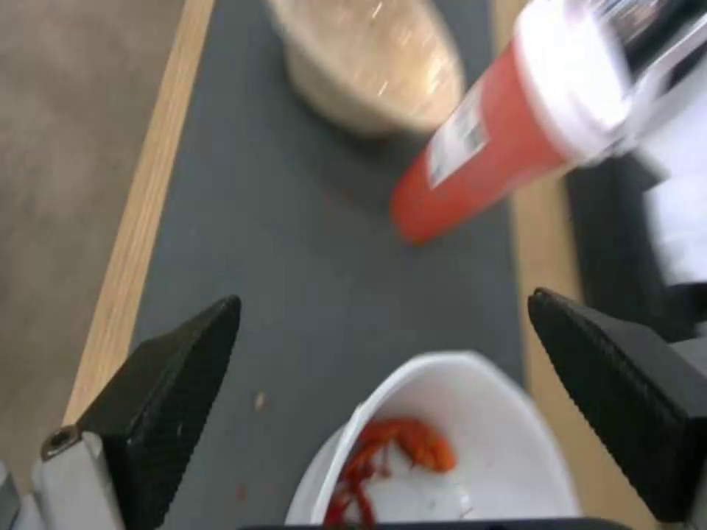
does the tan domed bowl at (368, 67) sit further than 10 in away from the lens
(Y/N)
Y
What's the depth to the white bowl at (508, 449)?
28.0 cm
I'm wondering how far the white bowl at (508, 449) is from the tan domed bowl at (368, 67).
29.6 cm
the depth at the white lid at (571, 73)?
20.2 cm
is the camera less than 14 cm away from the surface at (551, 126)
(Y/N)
N
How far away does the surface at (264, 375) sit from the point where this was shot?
26.4 cm
